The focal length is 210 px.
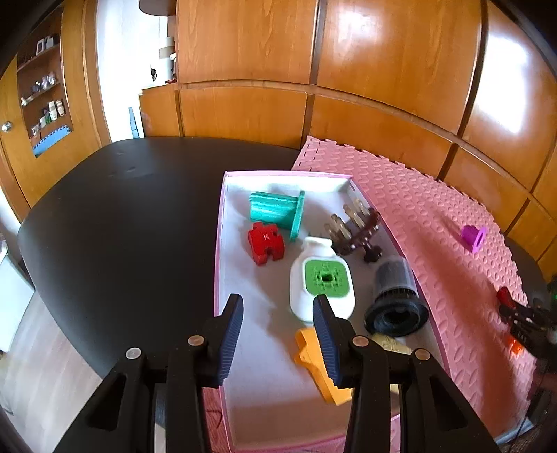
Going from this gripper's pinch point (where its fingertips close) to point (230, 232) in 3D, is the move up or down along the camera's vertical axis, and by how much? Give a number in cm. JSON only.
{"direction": "up", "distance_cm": 4.7}

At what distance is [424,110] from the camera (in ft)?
1.09

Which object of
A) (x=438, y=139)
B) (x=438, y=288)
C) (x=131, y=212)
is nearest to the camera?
(x=438, y=288)

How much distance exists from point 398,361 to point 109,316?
0.28 meters

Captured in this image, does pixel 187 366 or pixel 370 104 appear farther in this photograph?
pixel 370 104

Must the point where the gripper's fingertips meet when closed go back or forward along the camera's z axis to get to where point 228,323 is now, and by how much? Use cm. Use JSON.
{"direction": "back", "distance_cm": 4.1}

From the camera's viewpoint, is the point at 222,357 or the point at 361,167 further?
the point at 361,167

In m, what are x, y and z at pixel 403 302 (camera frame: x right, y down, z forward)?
(0.099, 0.047, 0.143)

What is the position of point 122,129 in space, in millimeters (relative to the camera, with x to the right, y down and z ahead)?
(-1191, -876, 1158)

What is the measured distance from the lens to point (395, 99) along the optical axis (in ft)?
1.14

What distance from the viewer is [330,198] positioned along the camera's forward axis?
0.982ft

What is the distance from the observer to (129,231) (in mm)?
280

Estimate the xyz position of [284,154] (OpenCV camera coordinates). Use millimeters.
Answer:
(18, -204, 461)

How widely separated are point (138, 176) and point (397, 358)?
0.53 metres

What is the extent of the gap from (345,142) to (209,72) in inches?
15.77

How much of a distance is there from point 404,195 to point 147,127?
82.8 centimetres

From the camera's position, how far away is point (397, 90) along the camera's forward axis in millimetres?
330

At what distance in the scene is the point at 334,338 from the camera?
8.1 centimetres

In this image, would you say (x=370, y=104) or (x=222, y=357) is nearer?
(x=222, y=357)

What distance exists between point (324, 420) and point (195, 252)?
0.23m

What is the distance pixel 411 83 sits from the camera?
0.30 metres

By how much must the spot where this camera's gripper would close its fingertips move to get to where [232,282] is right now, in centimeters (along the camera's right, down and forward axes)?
(-4.1, 0.2, 6.5)

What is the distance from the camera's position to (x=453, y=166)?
39.3 centimetres

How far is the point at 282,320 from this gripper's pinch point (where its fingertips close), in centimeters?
5.6

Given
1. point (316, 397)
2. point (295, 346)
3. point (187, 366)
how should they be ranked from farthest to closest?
point (295, 346) → point (316, 397) → point (187, 366)

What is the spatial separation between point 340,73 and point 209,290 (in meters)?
0.49

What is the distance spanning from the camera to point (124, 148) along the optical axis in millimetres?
524
